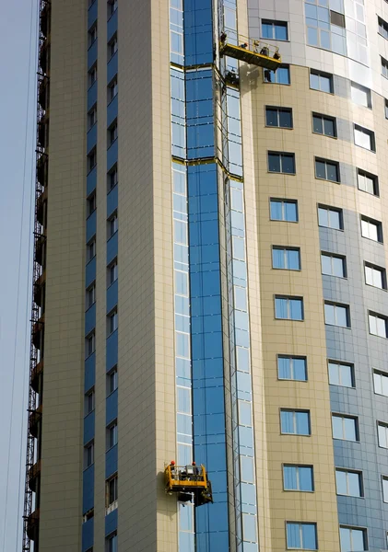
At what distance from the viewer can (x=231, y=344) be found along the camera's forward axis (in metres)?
77.4

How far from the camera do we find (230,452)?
73875 millimetres

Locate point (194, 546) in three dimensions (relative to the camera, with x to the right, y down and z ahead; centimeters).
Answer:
(0, 1637, 7006)

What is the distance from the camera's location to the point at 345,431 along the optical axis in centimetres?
7825

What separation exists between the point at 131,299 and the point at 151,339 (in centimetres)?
528

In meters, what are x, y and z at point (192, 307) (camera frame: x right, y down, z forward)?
(-0.12, 2.11, 77.19)

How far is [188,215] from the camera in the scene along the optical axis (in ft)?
262

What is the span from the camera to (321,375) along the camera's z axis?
258ft

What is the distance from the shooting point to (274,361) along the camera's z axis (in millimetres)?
78500

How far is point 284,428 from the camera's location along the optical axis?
7688cm

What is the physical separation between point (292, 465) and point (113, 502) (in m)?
12.0

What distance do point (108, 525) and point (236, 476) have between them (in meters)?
9.53

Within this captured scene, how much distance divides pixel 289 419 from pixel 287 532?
25.0 feet

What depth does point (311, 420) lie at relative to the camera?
77250 mm

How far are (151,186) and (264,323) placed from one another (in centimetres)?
1219

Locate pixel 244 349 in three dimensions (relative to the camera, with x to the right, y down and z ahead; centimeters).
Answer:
(340, 492, 7800)

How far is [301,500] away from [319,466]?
2.62 metres

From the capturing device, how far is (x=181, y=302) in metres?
76.8
